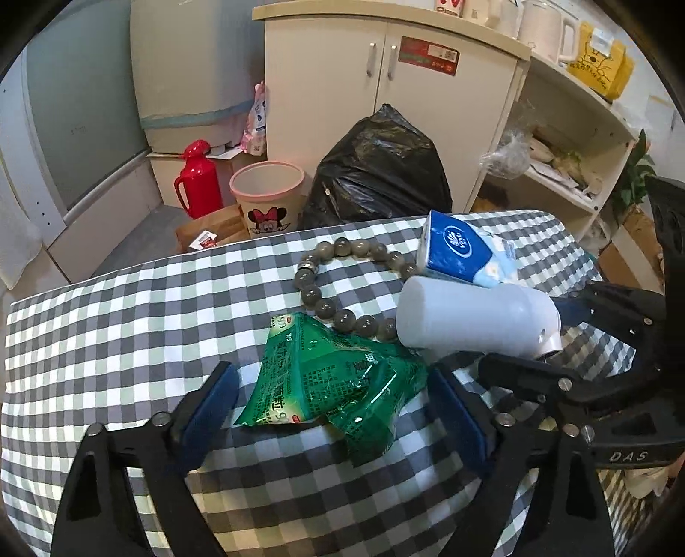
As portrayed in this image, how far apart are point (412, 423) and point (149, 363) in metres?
0.133

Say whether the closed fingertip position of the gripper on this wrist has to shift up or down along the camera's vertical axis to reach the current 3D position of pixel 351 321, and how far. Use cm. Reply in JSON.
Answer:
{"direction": "up", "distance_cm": 2.1}

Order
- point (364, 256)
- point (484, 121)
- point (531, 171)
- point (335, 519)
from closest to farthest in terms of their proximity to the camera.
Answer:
1. point (335, 519)
2. point (364, 256)
3. point (484, 121)
4. point (531, 171)

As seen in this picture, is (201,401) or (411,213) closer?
(201,401)

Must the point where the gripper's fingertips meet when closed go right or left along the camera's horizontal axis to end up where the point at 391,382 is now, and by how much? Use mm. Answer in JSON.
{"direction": "right", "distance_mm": 22}

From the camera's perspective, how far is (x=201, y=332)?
12.6 centimetres

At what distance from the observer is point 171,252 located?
2.769ft

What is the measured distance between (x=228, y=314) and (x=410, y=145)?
1.965ft

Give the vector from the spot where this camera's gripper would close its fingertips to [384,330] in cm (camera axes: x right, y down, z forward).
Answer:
(2.7, -1.6, 0.2)

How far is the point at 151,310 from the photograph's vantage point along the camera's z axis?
12.6 centimetres

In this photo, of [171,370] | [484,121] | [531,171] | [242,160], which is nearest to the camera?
[171,370]

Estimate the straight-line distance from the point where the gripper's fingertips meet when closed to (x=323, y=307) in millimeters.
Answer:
29

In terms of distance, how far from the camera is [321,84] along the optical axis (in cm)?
56.5

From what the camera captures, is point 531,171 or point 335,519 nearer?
point 335,519

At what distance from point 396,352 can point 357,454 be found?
0.159 feet

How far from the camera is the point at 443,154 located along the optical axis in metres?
0.617

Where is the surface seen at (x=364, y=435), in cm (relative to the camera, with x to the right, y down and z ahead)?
(1.1, 4.9, 8.2)

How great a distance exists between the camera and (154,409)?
0.316ft

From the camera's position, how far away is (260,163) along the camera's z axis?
79.8cm

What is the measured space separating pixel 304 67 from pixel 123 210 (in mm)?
904

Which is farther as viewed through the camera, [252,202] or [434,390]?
[252,202]

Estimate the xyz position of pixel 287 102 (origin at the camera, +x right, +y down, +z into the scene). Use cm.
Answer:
(-13.4, -57.6, 63.4)

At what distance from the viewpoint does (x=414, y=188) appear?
59.8 centimetres

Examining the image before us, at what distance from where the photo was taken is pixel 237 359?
121 millimetres

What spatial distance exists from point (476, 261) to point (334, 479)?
0.471 ft

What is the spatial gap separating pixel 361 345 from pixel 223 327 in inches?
2.82

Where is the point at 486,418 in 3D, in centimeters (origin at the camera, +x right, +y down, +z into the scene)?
(5.0, 4.0, 6.8)
